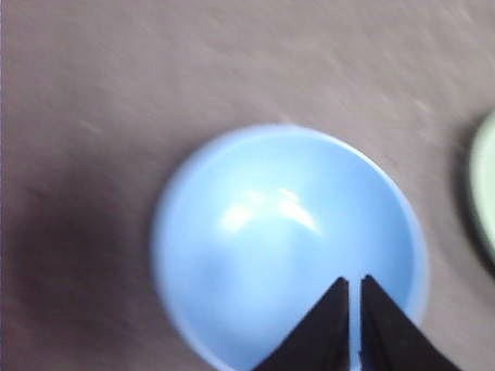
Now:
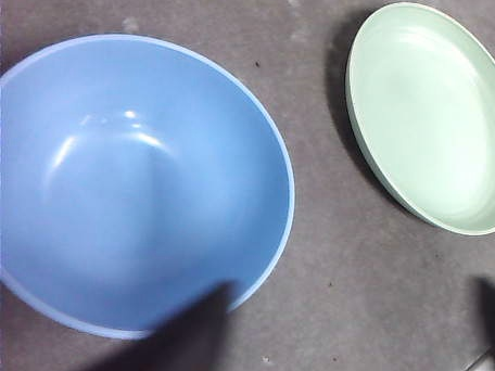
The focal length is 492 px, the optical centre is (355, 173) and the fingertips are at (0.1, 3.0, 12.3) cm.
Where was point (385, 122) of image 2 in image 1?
out of view
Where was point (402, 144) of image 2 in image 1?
out of view
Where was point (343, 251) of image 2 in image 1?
[460, 339]
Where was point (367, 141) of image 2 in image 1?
[493, 235]
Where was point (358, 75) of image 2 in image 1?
[486, 173]
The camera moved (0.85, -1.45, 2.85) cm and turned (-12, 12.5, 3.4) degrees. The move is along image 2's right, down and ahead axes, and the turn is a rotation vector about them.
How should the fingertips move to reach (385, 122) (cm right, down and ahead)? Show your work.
Match in image 1: out of view, so can't triangulate
Estimated depth ≈ 37.7 cm
Right of the camera = (x − centre x) × depth / focal length = (385 − 355) × 37.7 / 492 = 2.3 cm
Down from the camera = (y − centre y) × depth / focal length = (122 − 173) × 37.7 / 492 = -3.9 cm
Offset = (right, down, depth) − fingertips = (2.3, -3.9, 37.7) − (0.1, 3.0, 12.3) = (2.2, -6.9, 25.4) cm
Is that point where the fingertips would close? no
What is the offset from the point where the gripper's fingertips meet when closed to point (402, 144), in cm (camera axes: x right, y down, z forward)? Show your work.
Match in image 1: out of view, so can't triangulate
Estimated depth ≈ 38.0 cm
Right of the camera = (x − centre x) × depth / focal length = (402 − 355) × 38.0 / 492 = 3.6 cm
Down from the camera = (y − centre y) × depth / focal length = (144 − 173) × 38.0 / 492 = -2.2 cm
Offset = (right, down, depth) − fingertips = (3.6, -2.2, 38.0) − (0.1, 3.0, 12.3) = (3.5, -5.2, 25.7) cm
Is that point where the fingertips would close? no
